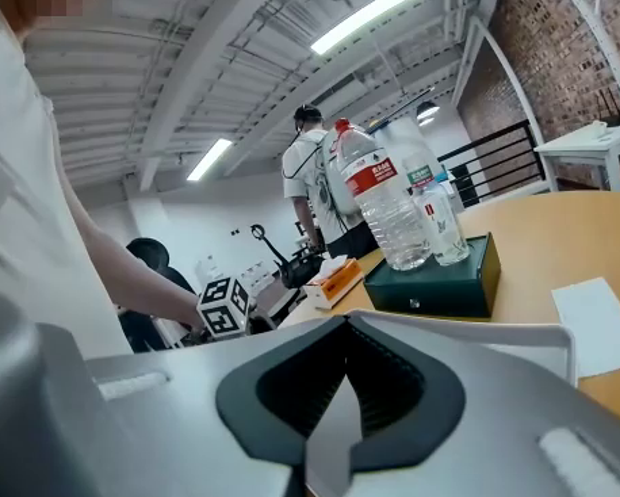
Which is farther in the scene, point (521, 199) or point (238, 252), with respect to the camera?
point (238, 252)

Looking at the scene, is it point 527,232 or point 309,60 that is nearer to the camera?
point 527,232

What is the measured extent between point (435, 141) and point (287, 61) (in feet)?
10.82

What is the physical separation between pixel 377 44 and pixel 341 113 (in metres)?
1.80

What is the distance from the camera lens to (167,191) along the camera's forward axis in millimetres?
3317

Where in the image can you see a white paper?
(600, 325)

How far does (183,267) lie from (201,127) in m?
2.19

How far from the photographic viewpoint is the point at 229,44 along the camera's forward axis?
1430 millimetres

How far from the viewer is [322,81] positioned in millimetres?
2351

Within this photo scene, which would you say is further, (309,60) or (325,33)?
(309,60)

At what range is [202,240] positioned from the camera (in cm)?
359.3

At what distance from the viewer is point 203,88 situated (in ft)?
6.30

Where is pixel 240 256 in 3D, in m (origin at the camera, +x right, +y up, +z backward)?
(-1.343, -0.171, -3.983)

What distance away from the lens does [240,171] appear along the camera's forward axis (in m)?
4.35

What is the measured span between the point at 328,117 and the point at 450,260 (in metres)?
4.34

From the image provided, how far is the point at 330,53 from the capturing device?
2017 mm

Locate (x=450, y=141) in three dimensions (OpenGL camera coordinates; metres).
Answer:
(2.911, 2.227, -3.277)

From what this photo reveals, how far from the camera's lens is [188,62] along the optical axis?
1.23 m

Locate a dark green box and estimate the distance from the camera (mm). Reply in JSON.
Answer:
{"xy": [441, 278], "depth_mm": 281}
